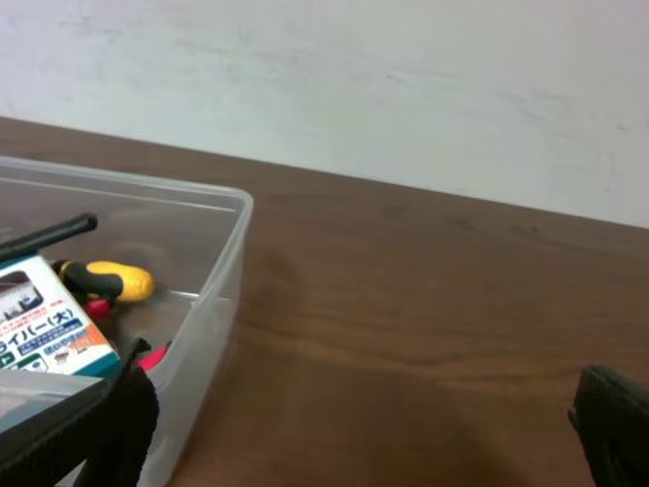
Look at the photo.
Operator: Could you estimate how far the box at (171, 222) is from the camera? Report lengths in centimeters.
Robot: 33.4 cm
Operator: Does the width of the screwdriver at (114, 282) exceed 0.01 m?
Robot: yes
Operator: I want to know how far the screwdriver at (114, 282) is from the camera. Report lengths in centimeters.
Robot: 30.1 cm
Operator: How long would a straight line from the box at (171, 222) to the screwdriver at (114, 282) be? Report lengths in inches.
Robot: 2.3 in
